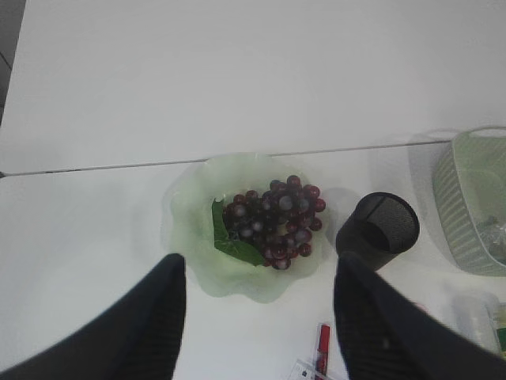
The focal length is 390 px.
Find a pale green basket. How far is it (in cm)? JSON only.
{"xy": [470, 174], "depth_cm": 65.2}
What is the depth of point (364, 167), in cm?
64.9
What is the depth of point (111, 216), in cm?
58.1
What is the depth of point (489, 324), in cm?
54.3
